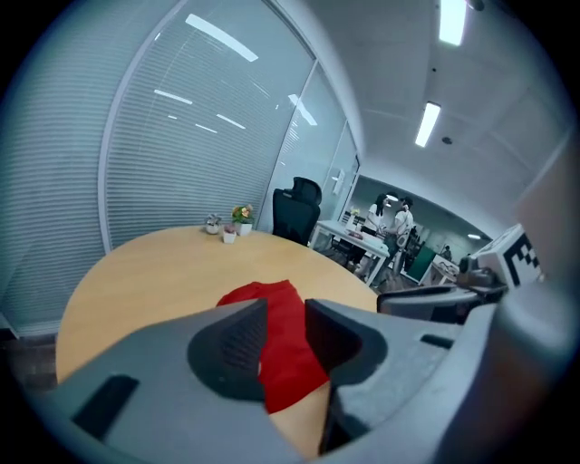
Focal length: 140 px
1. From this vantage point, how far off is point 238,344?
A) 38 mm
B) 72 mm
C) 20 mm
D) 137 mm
B) 72 mm
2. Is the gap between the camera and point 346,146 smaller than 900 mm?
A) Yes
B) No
B) No
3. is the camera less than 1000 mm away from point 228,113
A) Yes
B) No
A) Yes
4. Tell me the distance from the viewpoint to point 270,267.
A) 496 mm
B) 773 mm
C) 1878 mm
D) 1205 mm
A) 496 mm
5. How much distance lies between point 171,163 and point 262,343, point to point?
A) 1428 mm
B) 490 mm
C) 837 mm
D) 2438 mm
C) 837 mm
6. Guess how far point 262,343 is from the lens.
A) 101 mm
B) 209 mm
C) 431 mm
A) 101 mm
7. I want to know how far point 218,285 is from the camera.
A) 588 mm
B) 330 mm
B) 330 mm
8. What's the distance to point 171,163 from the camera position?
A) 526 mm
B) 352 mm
A) 526 mm
